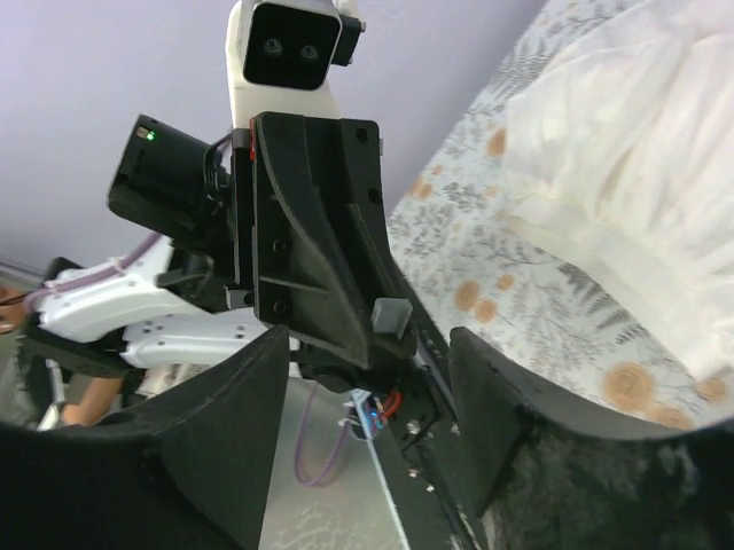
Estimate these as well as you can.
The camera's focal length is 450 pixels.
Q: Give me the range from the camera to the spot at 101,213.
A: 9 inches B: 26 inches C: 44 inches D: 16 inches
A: B
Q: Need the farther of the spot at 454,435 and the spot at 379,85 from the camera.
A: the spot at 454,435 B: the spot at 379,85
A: B
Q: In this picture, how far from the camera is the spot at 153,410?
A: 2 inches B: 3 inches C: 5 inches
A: B
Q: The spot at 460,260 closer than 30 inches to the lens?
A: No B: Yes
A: B
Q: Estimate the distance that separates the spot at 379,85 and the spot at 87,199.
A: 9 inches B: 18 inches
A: B
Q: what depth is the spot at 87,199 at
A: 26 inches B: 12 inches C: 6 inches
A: A
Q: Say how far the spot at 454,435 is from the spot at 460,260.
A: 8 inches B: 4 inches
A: A
